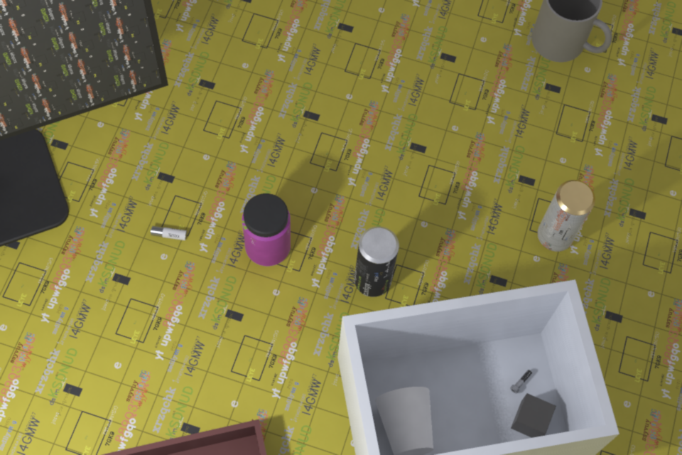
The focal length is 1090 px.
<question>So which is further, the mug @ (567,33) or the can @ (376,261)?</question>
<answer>mug</answer>
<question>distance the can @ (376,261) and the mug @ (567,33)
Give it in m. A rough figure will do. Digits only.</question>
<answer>0.5</answer>
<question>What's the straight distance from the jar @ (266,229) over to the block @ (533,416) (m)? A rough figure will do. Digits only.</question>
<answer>0.4</answer>
